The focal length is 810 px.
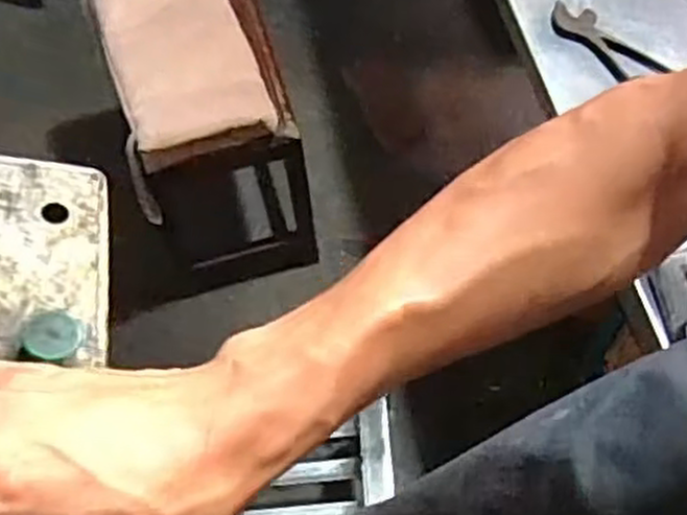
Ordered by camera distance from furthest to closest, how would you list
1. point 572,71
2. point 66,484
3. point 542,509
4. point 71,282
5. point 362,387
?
point 572,71, point 71,282, point 542,509, point 362,387, point 66,484

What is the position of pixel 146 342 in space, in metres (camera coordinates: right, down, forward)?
(-0.396, 0.172, 1.735)

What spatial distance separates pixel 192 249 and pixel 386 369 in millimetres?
1174

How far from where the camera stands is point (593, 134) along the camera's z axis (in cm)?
34.9

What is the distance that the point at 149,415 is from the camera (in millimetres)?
305

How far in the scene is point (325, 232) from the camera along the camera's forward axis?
63.98 inches

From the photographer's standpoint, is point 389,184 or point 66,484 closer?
point 66,484

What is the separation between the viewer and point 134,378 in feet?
1.082

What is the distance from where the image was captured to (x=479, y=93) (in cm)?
164.0

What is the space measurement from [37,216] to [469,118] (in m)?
1.081

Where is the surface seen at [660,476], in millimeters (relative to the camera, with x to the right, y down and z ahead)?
(214, 148, 527)

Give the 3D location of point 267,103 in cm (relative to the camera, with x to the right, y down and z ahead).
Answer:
(-11.0, -23.3, 123.6)

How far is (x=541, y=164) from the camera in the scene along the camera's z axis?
1.154 feet

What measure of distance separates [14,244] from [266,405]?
0.452m

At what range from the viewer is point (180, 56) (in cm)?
127.0

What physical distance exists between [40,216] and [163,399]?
0.445m

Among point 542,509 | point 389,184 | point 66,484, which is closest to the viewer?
point 66,484

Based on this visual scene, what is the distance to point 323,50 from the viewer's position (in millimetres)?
1718

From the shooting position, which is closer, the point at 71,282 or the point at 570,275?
the point at 570,275

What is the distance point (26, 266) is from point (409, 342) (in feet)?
1.477

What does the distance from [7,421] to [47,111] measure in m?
1.616

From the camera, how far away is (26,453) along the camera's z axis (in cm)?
28.1
